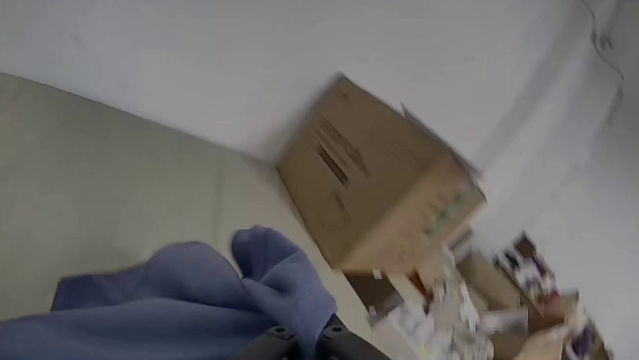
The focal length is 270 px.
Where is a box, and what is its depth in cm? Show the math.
Pixel: (379, 191)
Edge pixels: (325, 258), (420, 127)
Size in the image = √((420 − 325)² + (258 − 127)²) = 162 px
True size ≈ 46.9 cm
Distance from the camera = focal length × true size ÷ size in the image = 270 × 46.9 ÷ 162 = 78.2 cm
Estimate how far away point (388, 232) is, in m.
0.763
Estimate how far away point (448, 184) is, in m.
0.719
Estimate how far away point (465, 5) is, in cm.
98.5
